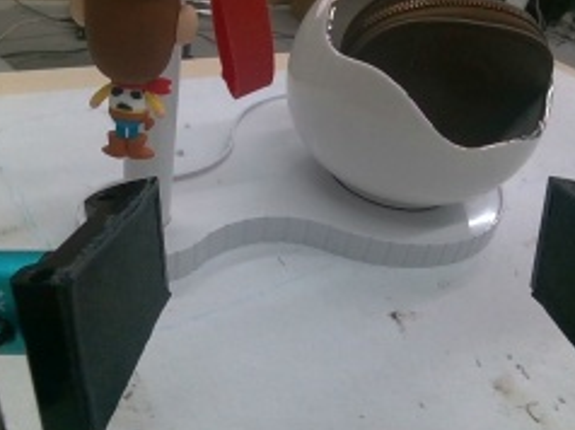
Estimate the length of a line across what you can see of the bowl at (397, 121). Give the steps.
True size ≈ 12.6 cm
Edges: (297, 31), (533, 149)
Apparent size = √((533 - 297)² + (149 - 31)²) = 264 px
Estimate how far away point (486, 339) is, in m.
0.235
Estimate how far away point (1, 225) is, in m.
0.229
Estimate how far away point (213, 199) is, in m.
0.255
